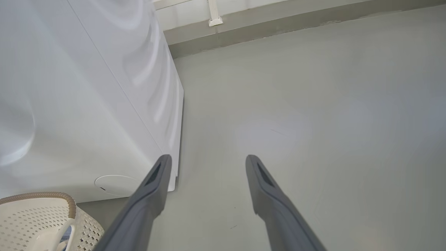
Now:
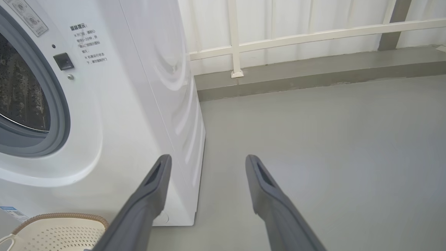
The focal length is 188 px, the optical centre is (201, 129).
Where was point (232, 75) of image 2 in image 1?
[210, 23]
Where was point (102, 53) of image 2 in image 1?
out of view
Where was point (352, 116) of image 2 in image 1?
[344, 57]
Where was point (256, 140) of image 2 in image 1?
[239, 93]
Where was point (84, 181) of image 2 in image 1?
[34, 157]
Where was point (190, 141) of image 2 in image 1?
[159, 98]
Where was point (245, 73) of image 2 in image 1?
[224, 20]
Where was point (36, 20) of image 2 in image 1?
out of view
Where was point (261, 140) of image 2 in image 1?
[245, 93]
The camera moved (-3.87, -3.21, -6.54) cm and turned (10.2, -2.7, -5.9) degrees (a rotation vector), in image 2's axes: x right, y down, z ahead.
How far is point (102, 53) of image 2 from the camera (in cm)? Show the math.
Match in image 1: out of view, so can't triangulate
Estimated depth ≈ 21.6 cm
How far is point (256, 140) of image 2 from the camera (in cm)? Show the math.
Match in image 1: (239, 93)
Lens distortion: small
Without the rotation = (239, 93) rotated by (-10.2, 2.7, 5.9) degrees = (249, 131)
Parallax in y = 131 − 140 = -9 px, too small to triangulate
Estimated depth ≈ 66.5 cm
